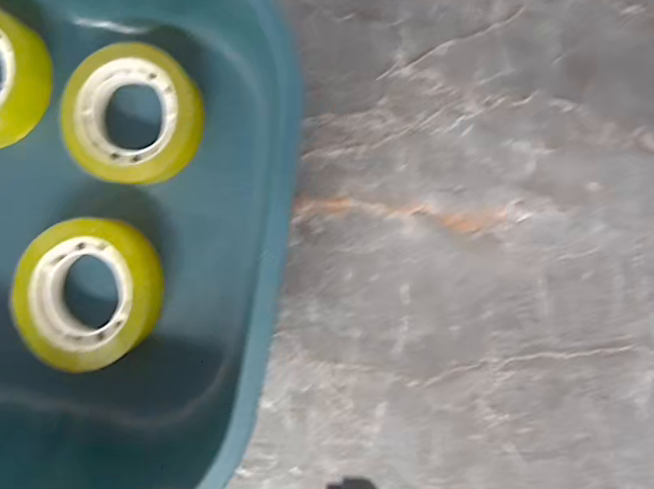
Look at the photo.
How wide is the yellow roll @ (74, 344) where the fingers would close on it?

roughly 2.1 in

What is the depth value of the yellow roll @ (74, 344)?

roughly 9.2 in

